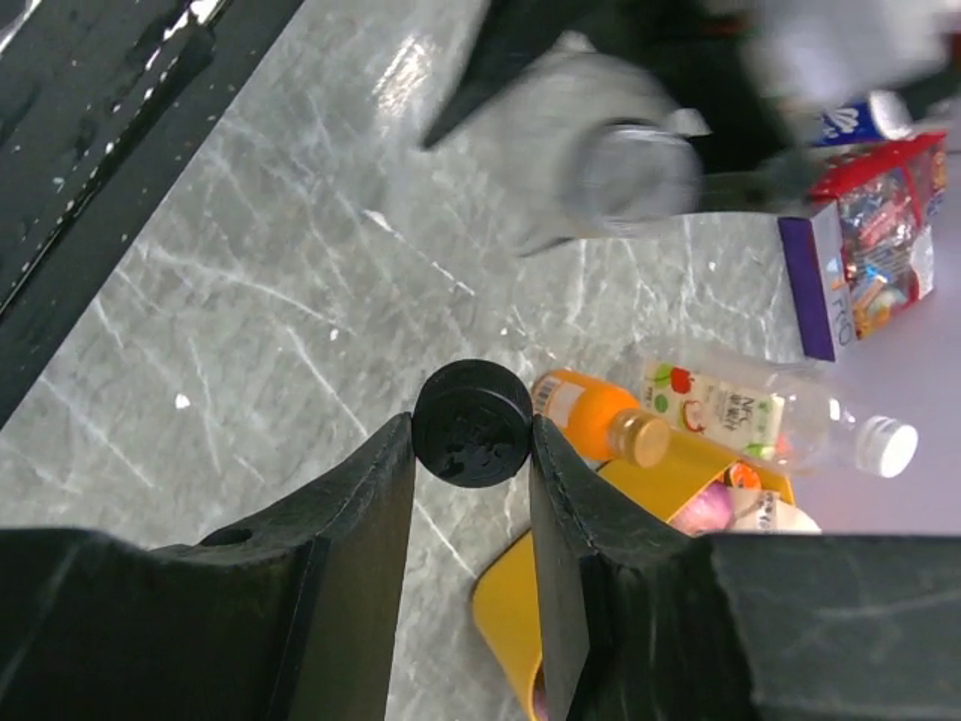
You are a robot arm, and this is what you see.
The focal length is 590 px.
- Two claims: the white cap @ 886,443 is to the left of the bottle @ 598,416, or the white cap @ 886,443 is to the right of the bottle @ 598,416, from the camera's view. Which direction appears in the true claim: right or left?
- Right.
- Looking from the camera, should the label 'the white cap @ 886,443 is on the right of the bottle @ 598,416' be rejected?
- No.
